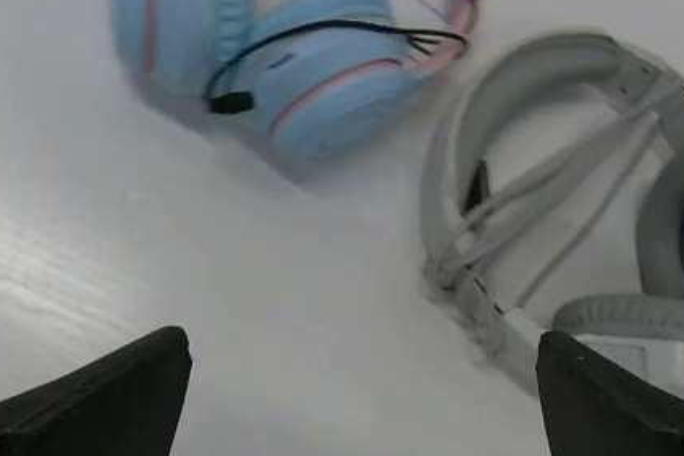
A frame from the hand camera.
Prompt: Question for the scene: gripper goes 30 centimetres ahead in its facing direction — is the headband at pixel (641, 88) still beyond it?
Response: No.

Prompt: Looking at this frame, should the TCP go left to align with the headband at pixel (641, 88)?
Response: No.

